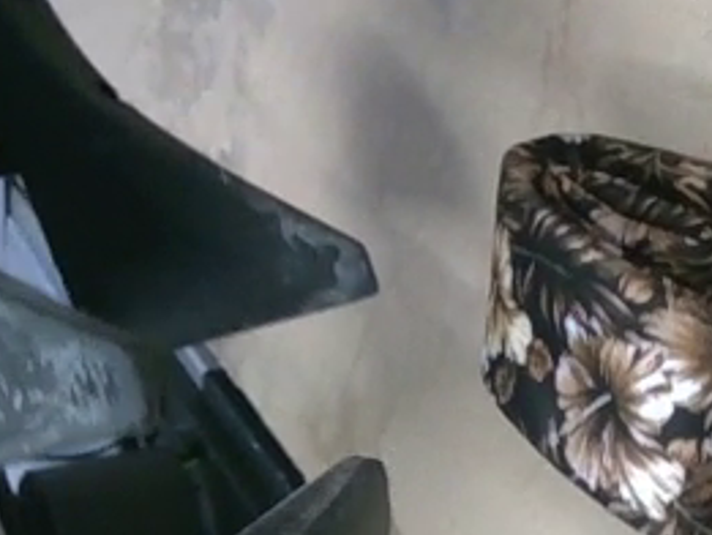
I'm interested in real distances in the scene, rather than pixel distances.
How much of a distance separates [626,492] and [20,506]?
0.957 feet

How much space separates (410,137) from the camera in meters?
0.320

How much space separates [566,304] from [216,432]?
0.283 m

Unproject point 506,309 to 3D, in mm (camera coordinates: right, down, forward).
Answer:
(27, 7, 209)

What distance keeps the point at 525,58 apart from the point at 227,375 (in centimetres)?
22.3

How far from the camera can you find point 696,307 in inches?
6.62

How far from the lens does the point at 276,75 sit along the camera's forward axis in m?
0.389

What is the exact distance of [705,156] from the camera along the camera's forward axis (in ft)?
0.727

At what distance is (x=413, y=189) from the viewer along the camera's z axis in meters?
0.323

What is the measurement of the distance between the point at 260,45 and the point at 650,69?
0.188 m

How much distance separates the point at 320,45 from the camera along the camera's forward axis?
36.1cm

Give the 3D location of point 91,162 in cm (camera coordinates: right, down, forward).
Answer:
(-5.8, -2.3, 29.4)

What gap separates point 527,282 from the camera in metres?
0.200

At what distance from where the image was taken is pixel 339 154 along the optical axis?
14.06 inches

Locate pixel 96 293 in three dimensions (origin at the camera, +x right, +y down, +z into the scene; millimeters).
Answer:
(-59, 7, 299)

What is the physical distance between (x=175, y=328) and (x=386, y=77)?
8.9 centimetres

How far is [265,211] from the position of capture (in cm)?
28.0
